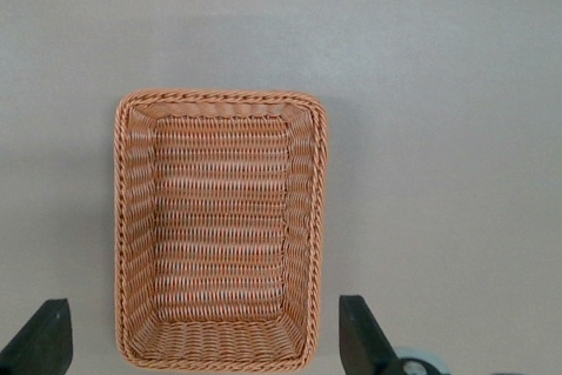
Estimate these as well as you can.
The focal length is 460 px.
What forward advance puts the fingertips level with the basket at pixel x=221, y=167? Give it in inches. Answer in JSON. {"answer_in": 16.5}
